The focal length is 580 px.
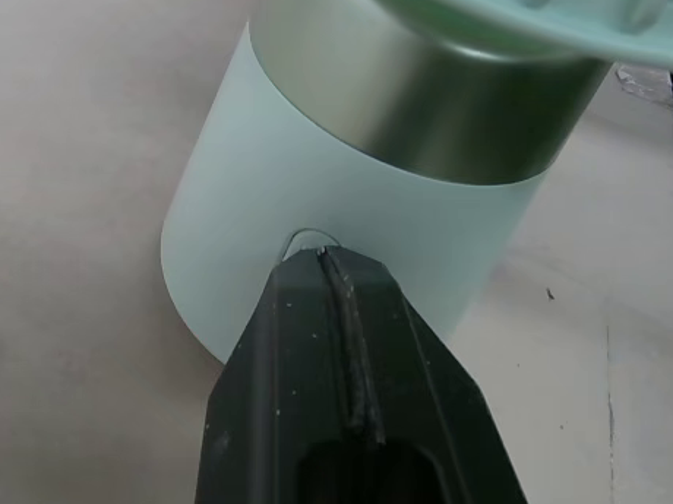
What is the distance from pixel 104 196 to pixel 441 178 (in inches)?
3.72

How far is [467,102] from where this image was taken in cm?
8.5

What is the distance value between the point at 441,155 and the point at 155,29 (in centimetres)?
15.0

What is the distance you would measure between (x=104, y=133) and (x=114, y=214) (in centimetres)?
3.1

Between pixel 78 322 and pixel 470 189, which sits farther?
pixel 78 322

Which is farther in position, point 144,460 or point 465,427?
point 144,460

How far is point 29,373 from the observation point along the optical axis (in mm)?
114

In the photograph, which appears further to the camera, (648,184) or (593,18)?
(648,184)

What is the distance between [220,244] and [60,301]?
0.143ft

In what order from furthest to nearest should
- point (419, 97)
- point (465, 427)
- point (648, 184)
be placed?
point (648, 184) > point (419, 97) > point (465, 427)

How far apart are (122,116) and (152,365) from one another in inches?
3.27

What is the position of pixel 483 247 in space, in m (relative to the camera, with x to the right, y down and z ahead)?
(0.027, -0.001, 0.109)

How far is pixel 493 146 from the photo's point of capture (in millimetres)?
91

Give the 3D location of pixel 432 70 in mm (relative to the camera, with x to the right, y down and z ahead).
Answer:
(14, -26, 82)

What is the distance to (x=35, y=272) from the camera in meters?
0.13

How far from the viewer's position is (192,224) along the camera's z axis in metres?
0.12

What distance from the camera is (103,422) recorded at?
0.11m

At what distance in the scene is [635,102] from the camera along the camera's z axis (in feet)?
0.86

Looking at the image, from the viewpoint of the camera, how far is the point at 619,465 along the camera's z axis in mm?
146

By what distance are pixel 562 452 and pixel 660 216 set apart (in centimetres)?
11.3

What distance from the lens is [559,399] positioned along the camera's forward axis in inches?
5.99

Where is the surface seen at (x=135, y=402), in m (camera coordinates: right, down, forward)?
(-0.042, 0.031, 0.117)

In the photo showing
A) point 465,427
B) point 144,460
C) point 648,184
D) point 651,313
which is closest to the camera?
point 465,427
